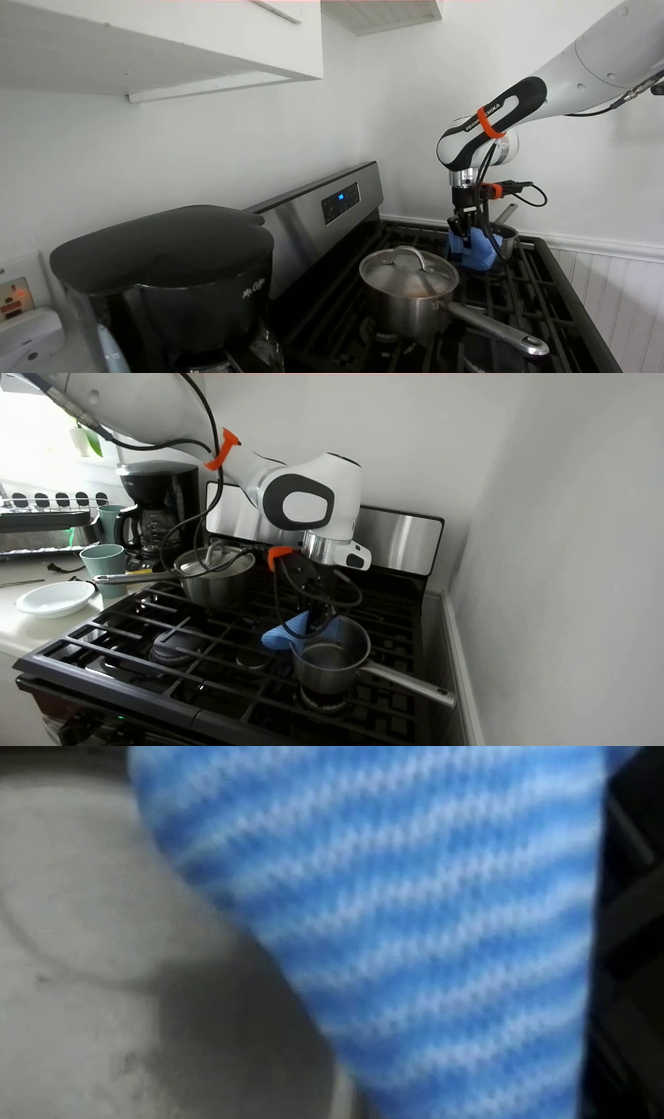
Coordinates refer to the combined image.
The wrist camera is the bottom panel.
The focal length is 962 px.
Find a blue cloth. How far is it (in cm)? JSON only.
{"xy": [410, 828], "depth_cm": 10.8}
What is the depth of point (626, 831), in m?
0.211
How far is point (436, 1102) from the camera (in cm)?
11.3
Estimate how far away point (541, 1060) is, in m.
0.112
